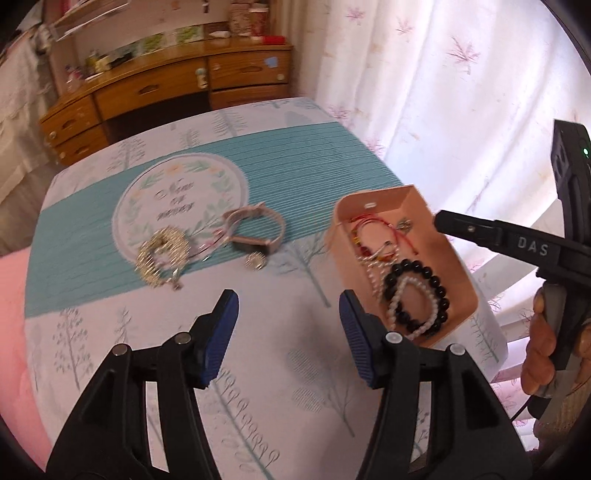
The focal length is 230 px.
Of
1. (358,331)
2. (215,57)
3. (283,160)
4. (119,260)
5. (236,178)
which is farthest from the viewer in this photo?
(215,57)

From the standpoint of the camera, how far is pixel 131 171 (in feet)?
1.021

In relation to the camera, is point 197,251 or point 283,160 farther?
point 283,160

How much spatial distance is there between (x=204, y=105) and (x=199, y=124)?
547 millimetres

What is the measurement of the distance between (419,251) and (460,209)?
232 mm

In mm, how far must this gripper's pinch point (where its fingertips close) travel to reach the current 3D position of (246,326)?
100

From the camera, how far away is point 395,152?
434 millimetres

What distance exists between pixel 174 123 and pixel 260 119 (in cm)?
18.9

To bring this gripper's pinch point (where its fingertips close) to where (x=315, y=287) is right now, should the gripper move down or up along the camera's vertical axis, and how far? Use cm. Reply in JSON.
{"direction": "down", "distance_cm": 2.3}

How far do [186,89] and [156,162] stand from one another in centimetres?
62.1

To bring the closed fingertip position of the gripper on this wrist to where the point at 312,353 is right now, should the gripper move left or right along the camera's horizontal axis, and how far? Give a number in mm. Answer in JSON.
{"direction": "right", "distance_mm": 21}

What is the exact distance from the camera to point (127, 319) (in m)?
0.187

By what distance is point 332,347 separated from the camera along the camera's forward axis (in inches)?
7.70

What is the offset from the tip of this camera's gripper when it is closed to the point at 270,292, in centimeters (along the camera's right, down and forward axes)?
(-2.0, 2.6, 9.3)

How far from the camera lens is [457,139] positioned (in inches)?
12.03

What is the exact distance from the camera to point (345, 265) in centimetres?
21.9

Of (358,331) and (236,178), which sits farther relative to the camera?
(236,178)

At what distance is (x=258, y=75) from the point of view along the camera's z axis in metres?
0.766

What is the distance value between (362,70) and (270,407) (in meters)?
0.674

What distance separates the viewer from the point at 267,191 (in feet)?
0.983

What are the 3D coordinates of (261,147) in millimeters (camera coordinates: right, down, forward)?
(-47, -140, 356)

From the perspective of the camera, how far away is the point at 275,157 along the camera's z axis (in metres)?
0.343

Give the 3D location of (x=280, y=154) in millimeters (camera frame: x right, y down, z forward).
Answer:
(-14, -124, 348)

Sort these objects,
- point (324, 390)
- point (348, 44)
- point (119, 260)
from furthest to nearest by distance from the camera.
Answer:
point (348, 44) > point (119, 260) > point (324, 390)

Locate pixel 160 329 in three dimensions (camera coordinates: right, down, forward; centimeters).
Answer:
(-13.2, 9.9, 18.8)

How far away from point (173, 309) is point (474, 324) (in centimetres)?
36.5

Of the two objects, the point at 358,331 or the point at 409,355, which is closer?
the point at 409,355
